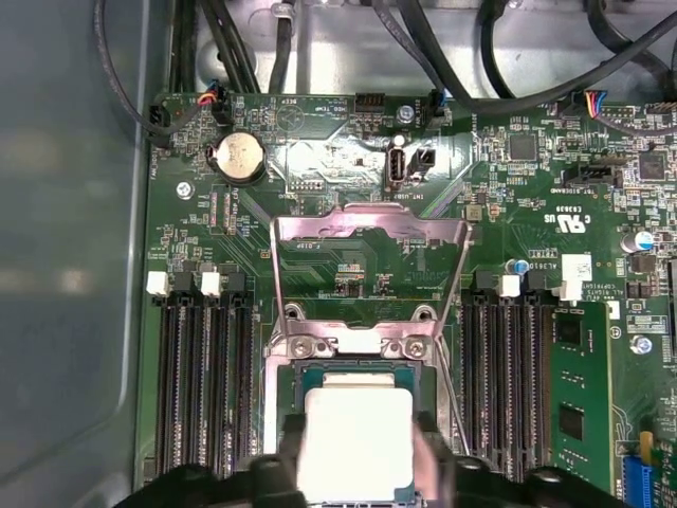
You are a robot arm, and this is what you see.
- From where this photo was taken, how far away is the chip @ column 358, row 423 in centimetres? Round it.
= 16
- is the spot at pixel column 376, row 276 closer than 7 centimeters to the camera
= No.
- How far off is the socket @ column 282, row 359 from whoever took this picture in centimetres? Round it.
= 17
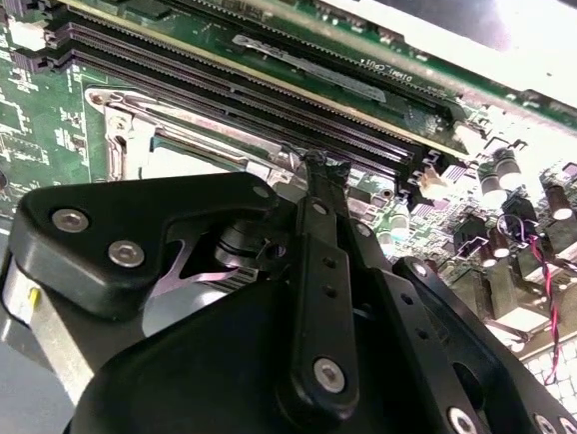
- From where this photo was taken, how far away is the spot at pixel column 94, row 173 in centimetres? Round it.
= 19
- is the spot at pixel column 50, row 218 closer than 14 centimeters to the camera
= Yes.
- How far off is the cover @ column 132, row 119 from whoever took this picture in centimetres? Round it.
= 16
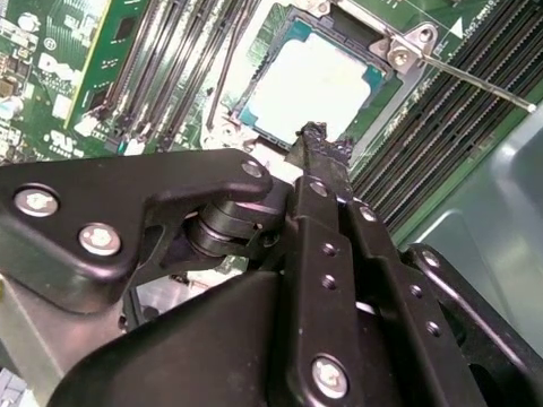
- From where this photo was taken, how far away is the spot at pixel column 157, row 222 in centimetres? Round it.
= 9
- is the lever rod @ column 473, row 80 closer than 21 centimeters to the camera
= Yes.
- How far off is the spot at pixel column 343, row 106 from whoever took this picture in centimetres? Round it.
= 20
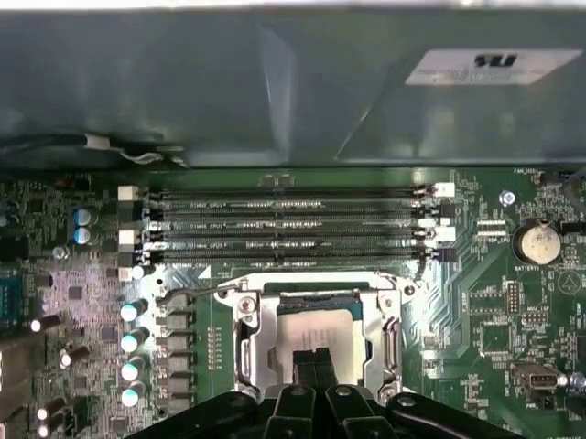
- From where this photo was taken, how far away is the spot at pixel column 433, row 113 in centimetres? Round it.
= 11
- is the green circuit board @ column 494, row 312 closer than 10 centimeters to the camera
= No.
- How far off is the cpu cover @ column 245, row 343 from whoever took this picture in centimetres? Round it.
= 17
